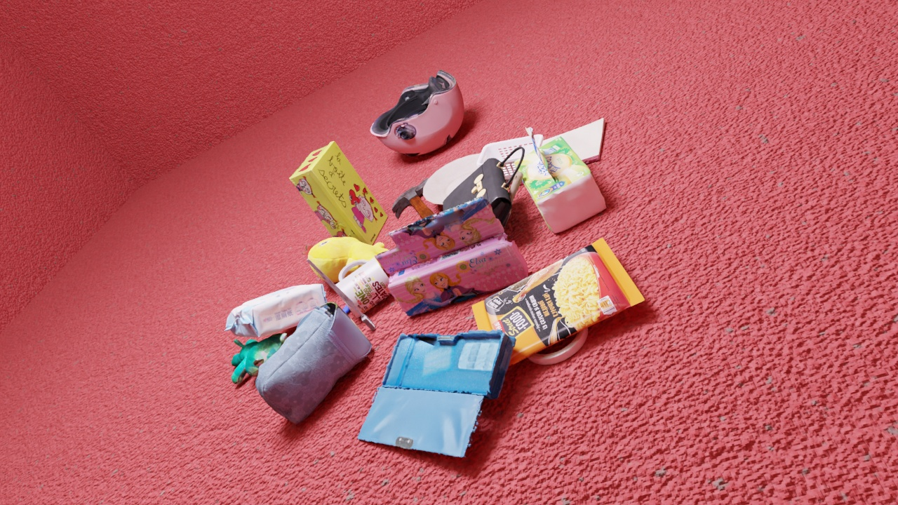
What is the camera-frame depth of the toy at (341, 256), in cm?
131.6
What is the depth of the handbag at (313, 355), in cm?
105.5
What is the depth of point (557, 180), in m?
1.058
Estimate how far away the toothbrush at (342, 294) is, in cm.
109.5
